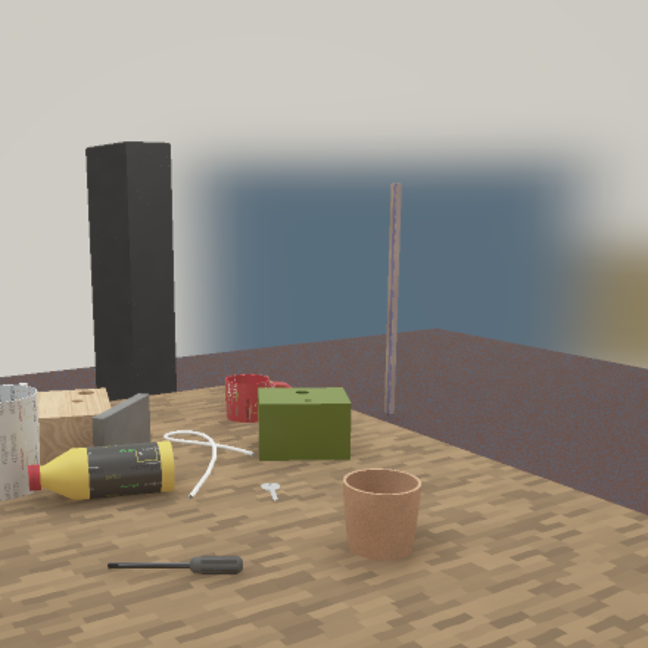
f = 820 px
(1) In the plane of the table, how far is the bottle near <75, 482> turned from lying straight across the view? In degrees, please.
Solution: About 19 deg.
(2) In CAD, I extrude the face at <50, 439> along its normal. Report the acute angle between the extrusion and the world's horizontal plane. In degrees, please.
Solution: About 0 deg.
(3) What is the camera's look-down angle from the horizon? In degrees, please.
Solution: About 9 deg.
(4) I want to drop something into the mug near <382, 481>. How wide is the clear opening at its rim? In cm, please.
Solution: About 7.1 cm.
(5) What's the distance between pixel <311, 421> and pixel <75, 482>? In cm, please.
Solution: About 32.6 cm.
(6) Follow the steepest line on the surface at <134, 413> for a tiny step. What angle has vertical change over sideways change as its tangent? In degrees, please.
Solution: About 89 deg.
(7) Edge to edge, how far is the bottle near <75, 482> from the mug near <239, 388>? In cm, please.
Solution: About 28.2 cm.
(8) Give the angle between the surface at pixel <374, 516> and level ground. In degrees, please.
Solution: About 85 deg.
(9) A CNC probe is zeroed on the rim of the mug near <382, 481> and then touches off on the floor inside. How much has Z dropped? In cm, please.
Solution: About 6.6 cm.
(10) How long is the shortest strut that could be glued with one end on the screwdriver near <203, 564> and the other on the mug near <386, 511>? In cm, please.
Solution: About 11.4 cm.
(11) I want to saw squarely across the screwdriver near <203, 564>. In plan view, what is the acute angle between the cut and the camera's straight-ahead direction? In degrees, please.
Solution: About 5 deg.
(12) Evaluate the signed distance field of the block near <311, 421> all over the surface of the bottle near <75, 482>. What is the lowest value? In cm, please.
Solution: About 14.0 cm.
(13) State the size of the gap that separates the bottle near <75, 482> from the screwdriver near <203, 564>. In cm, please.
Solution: About 17.7 cm.
